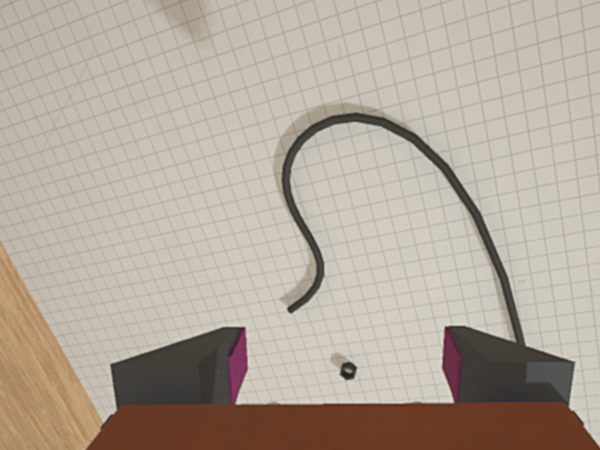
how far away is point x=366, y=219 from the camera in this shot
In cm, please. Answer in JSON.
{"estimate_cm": 23.3}
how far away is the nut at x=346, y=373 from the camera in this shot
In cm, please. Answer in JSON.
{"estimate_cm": 27.1}
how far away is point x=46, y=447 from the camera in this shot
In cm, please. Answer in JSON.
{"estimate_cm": 164.1}
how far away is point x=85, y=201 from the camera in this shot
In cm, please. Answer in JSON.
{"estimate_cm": 28.4}
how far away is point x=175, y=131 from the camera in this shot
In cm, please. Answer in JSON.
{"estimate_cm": 24.9}
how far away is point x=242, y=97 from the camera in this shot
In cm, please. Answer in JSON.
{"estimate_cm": 23.1}
